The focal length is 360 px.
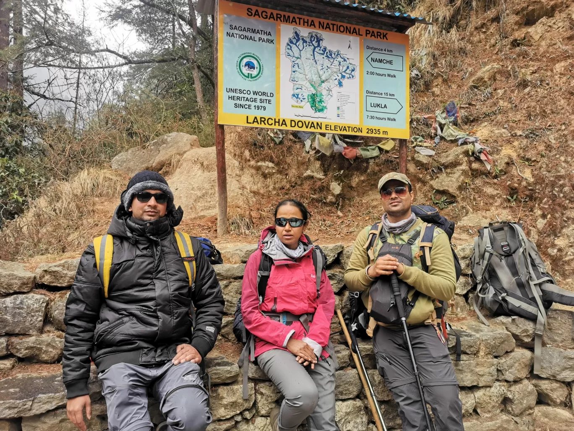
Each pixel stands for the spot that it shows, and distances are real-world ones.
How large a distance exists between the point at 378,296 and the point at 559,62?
6996 millimetres

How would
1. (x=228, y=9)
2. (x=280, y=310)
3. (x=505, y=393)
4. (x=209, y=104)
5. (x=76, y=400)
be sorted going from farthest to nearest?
(x=209, y=104)
(x=228, y=9)
(x=505, y=393)
(x=280, y=310)
(x=76, y=400)

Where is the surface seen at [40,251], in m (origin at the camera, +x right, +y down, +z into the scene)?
(-3.00, 0.44, 4.43)

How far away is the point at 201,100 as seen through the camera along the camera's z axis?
36.3 feet

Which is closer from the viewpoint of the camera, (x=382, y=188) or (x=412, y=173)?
(x=382, y=188)

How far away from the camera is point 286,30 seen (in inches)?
190

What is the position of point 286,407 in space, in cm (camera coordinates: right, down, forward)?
(0, 140, 264)

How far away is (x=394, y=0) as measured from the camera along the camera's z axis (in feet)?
31.7

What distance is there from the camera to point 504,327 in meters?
4.06

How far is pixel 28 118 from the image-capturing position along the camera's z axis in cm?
807

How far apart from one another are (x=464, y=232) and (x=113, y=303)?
4826 millimetres

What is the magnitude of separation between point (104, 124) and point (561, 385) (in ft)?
30.4

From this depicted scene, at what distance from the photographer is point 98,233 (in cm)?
500

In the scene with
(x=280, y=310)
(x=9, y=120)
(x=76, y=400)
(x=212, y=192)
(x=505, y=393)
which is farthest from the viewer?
(x=9, y=120)

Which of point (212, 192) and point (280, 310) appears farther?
point (212, 192)

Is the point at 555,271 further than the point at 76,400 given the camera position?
Yes

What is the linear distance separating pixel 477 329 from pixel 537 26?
7013mm

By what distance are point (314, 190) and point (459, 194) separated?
242 cm

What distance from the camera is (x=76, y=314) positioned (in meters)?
2.46

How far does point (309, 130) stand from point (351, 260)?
218 centimetres

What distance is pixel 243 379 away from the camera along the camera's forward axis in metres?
3.04

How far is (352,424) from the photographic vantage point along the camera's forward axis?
3.37 metres

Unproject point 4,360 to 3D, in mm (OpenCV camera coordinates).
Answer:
(-2459, 1263, 3162)
